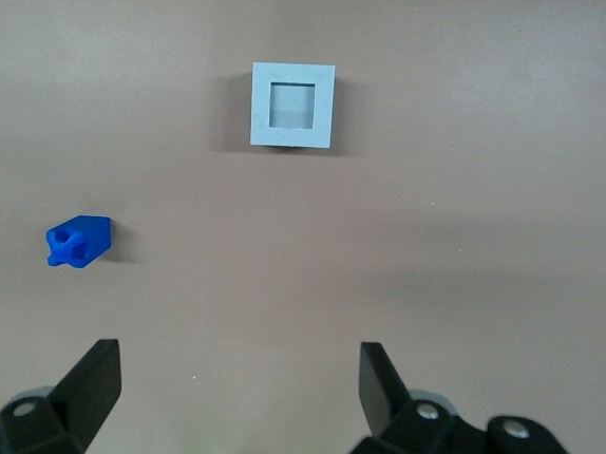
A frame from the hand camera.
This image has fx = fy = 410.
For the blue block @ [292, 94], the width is 9 cm.
